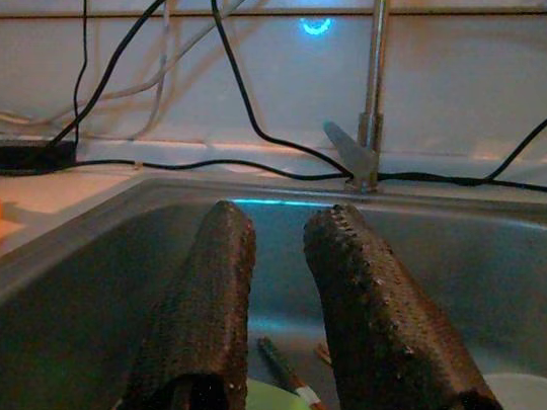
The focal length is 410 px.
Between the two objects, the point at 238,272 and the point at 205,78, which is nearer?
the point at 238,272

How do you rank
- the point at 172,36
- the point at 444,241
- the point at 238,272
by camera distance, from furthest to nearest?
1. the point at 172,36
2. the point at 444,241
3. the point at 238,272

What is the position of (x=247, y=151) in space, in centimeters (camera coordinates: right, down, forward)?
(-3.4, -6.9, 52.0)

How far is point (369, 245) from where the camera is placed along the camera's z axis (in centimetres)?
7.9

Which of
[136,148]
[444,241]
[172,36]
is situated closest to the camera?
[444,241]

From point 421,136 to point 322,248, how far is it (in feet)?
1.452

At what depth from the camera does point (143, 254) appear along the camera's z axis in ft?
1.294

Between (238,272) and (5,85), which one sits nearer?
(238,272)

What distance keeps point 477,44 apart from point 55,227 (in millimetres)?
467

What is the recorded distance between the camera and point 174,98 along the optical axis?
0.514 m

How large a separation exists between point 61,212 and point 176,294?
14.60 inches

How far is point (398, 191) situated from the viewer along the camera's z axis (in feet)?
1.540

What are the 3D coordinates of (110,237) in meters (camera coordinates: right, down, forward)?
(-0.144, 0.029, 0.354)

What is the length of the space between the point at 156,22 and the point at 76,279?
0.323 meters

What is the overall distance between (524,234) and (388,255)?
0.387 m

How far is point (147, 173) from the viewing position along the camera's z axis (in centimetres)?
51.9

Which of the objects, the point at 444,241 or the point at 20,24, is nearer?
the point at 444,241

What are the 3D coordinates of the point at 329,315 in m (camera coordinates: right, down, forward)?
(0.012, 0.023, 0.086)

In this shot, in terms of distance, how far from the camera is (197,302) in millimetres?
65

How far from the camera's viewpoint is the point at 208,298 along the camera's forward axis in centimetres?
6.5

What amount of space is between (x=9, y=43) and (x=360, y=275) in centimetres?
62.5

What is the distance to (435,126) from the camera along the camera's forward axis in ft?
1.587

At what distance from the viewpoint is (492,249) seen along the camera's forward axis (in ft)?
1.342
